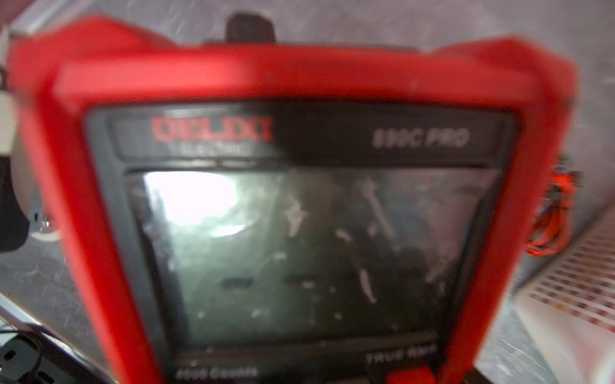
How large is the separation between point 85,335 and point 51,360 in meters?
0.040

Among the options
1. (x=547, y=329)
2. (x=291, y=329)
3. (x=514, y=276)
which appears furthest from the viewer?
(x=514, y=276)

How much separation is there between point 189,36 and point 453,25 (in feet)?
0.863

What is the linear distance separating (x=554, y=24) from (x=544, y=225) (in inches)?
8.46

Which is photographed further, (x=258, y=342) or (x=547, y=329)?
(x=547, y=329)

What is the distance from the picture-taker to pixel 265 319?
4.9 centimetres

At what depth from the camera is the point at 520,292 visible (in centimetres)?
27.5

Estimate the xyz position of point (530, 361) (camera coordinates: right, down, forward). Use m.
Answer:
(0.319, 0.227, 0.306)

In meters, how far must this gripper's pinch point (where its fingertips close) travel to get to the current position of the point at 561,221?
0.323

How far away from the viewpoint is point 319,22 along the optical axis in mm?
207

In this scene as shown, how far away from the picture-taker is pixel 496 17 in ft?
0.763

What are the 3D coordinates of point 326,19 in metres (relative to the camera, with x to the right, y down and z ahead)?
(0.020, -0.154, 0.207)

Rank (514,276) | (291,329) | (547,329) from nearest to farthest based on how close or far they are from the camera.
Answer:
(291,329) → (547,329) → (514,276)

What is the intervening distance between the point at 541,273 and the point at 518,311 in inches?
2.24

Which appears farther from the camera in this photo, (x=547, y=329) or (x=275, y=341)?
(x=547, y=329)

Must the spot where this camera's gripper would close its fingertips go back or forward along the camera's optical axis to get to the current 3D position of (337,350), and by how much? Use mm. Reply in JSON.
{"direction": "back", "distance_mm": 43}

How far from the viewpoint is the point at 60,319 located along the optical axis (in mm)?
206

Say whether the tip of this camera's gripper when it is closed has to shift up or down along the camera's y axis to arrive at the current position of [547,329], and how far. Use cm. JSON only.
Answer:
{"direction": "down", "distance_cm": 9.1}

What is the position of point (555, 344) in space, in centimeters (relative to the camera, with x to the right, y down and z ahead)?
(27.1, 15.7, 23.4)

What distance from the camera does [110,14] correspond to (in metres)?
0.182

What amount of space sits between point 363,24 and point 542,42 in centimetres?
21.3

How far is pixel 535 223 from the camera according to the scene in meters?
0.257

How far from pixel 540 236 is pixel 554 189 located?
51 millimetres

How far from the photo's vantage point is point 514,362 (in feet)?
0.989

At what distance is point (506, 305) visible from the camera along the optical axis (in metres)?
0.286

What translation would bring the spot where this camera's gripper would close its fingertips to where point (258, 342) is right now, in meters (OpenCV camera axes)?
(-0.011, -0.017, -0.045)
